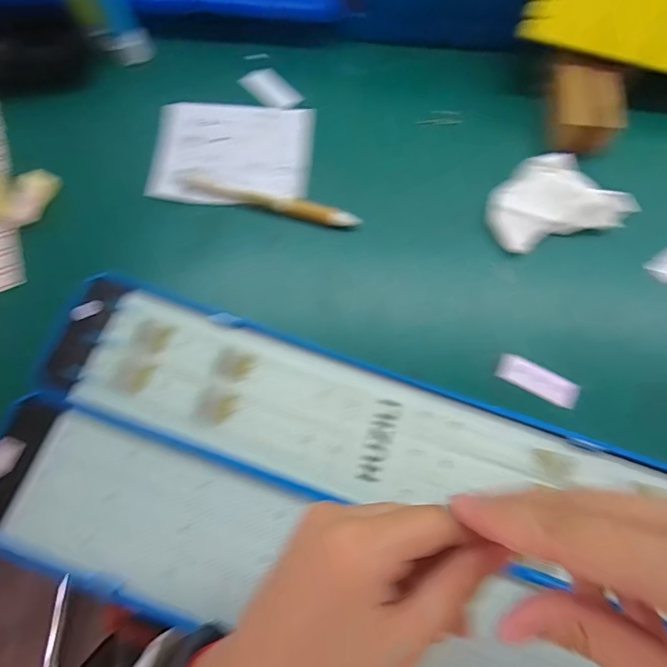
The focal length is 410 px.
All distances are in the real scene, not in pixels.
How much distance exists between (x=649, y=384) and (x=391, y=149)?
1.164 feet

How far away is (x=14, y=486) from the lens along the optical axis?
251 millimetres

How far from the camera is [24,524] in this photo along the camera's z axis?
0.244 meters

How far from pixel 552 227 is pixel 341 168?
0.240 m

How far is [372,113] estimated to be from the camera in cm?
43.1

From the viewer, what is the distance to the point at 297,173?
1.070ft

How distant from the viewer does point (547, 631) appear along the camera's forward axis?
13.6 cm

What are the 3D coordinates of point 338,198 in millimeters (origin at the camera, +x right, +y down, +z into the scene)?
(6, -156, 479)

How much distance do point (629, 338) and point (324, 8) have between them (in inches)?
16.46

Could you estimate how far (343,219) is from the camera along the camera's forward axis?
0.311m

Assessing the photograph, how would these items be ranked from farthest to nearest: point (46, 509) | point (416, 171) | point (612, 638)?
point (416, 171), point (46, 509), point (612, 638)

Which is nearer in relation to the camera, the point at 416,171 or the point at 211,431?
the point at 211,431

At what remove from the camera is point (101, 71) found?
36.0 cm

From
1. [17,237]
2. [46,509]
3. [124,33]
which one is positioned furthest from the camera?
[124,33]

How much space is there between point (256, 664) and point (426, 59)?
46.6 cm

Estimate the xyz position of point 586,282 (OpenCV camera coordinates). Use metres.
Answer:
(0.264, -0.053, 0.432)

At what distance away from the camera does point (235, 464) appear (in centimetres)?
25.7

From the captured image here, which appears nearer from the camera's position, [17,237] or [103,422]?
[103,422]

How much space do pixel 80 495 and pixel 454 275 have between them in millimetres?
429

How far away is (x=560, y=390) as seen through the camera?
28.2cm

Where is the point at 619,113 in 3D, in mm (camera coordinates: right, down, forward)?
(219, -168, 317)

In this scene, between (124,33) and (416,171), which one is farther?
(416,171)

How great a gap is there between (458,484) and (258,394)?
0.456 feet
